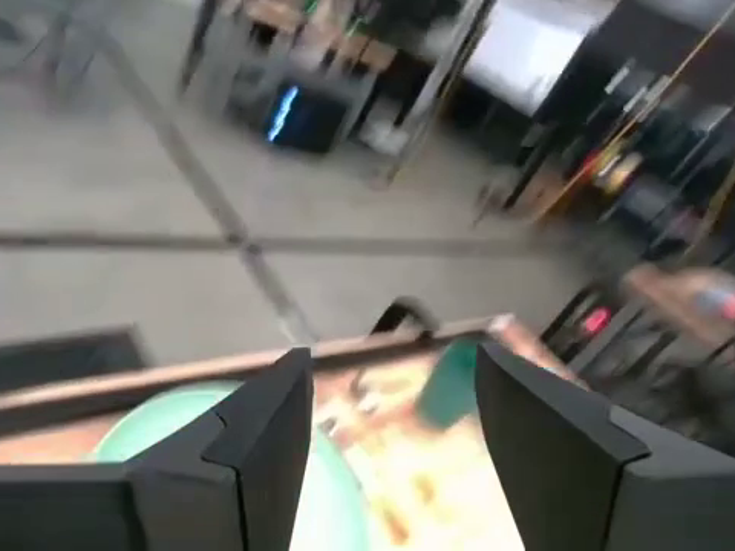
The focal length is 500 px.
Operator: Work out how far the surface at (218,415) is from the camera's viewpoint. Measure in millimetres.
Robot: approx. 71 millimetres
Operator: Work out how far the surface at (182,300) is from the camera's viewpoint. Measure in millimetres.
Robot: approx. 1871 millimetres
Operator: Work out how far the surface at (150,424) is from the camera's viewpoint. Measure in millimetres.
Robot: approx. 433 millimetres
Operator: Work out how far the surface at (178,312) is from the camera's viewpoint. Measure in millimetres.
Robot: approx. 1805 millimetres
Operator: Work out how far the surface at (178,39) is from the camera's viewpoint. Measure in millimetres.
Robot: approx. 4309 millimetres
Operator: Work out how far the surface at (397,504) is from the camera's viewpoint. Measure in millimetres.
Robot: approx. 529 millimetres
